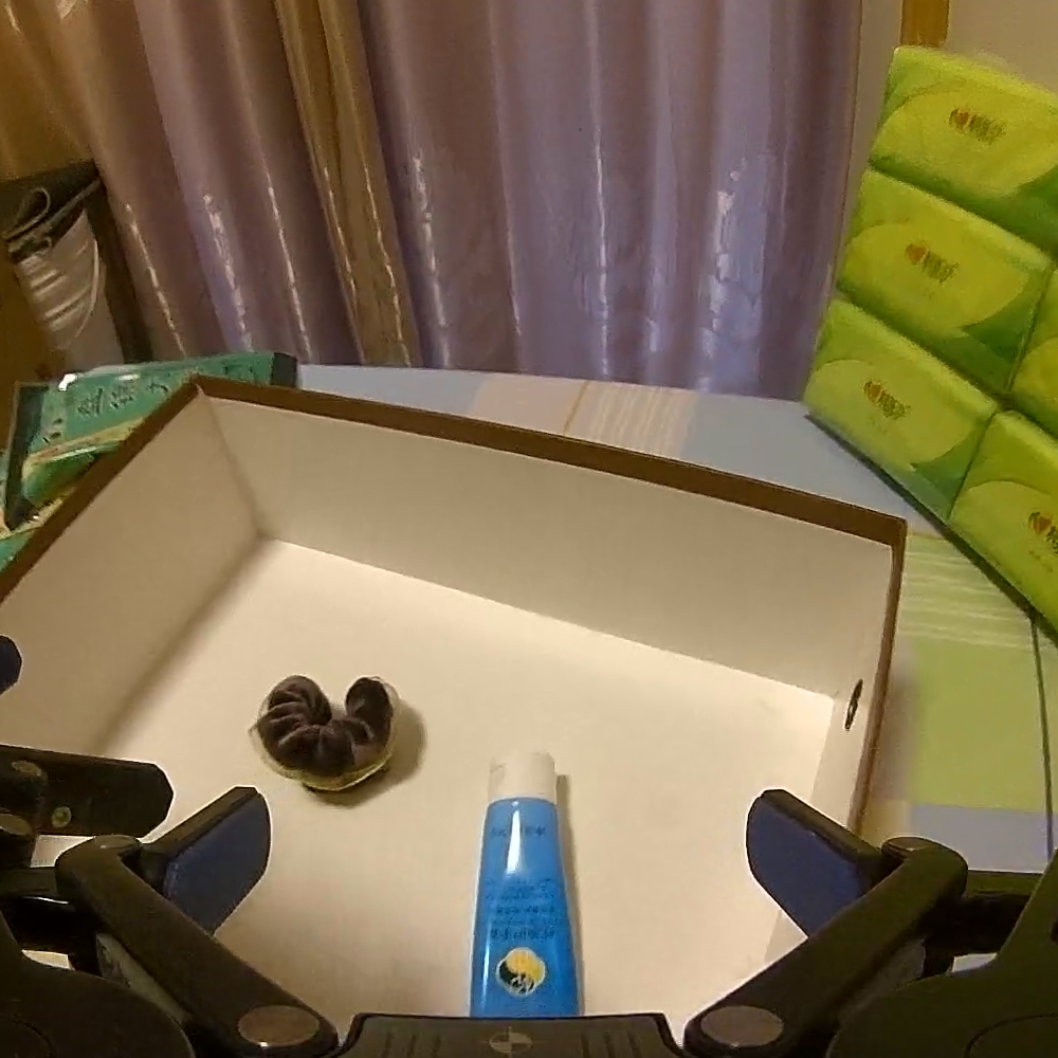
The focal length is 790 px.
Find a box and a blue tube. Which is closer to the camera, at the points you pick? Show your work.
Box: pixel (880, 618), depth ≈ 25.6 cm
Blue tube: pixel (525, 898), depth ≈ 28.8 cm
Compare the depths: 25.6 < 28.8
Closer to the camera: box
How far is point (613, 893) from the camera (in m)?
0.302
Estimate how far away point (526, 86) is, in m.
1.073
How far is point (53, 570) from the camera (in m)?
0.318
